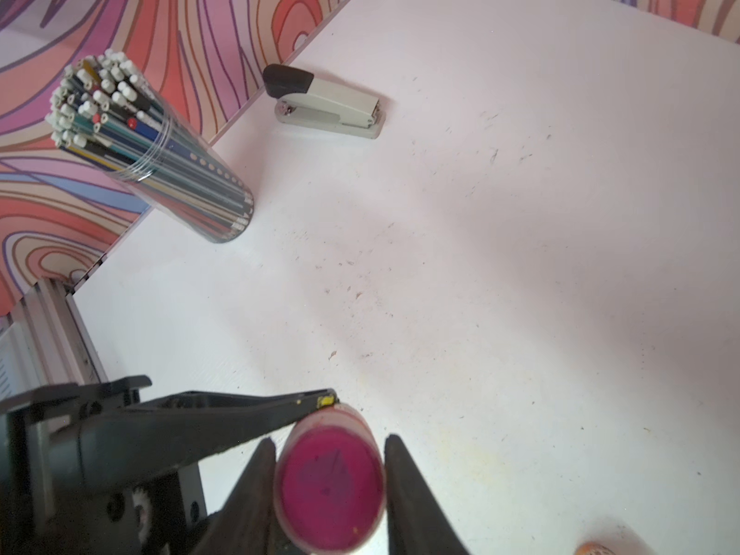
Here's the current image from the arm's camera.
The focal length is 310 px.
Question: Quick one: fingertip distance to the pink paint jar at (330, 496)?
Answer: 13 mm

